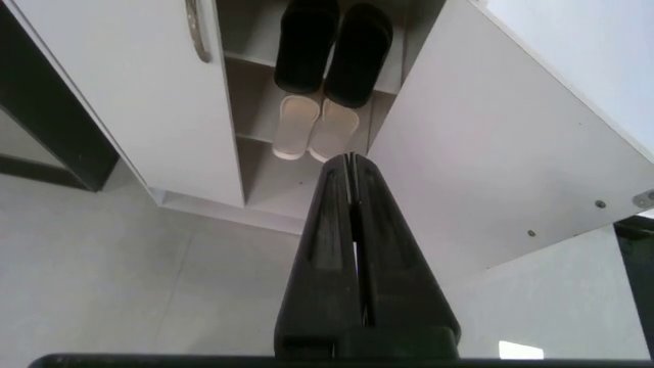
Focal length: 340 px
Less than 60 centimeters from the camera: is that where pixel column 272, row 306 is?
Nope.

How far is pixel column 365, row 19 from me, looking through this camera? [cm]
53.3 centimeters.

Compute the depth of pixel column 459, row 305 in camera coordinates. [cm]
92.2 centimeters.

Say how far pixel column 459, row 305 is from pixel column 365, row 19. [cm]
77.7 centimeters.

